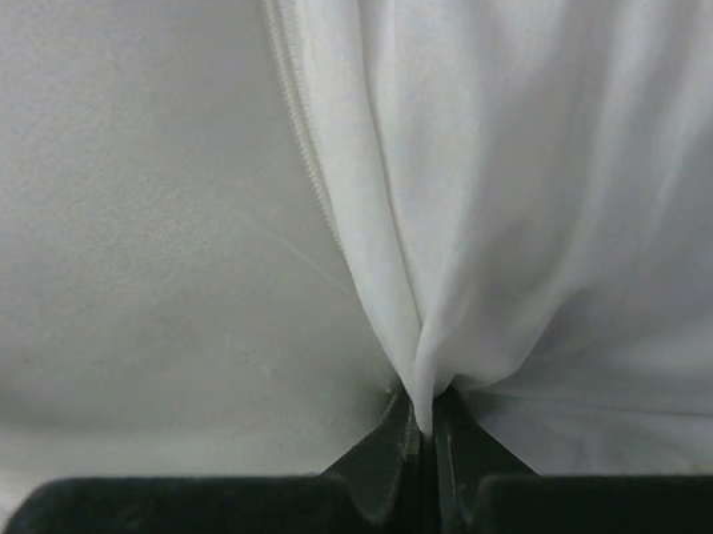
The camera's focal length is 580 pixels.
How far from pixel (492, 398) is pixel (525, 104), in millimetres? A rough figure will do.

Roughly 66 mm

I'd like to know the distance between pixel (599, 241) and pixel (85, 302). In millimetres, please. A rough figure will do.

Roughly 104 mm

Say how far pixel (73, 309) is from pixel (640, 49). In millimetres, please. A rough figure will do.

Roughly 119 mm

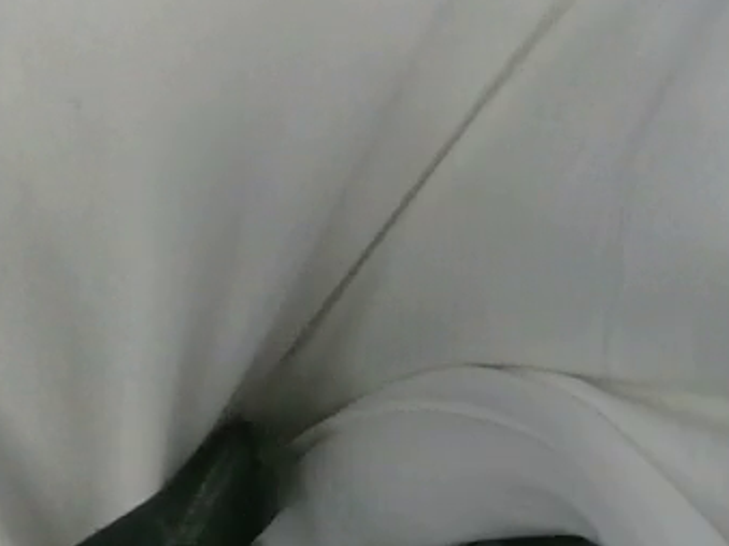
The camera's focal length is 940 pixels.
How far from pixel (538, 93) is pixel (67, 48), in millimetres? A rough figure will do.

Roughly 77 mm

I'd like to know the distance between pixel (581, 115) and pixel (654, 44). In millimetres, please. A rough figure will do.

Roughly 14 mm

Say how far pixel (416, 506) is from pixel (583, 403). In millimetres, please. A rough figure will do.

Roughly 32 mm

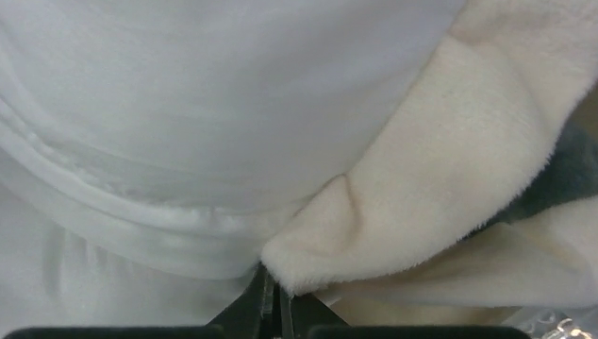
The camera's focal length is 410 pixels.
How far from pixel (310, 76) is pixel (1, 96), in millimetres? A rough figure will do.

Roughly 83 mm

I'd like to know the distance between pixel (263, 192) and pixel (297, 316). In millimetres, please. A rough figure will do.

Roughly 37 mm

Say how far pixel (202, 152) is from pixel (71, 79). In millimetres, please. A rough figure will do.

Roughly 37 mm

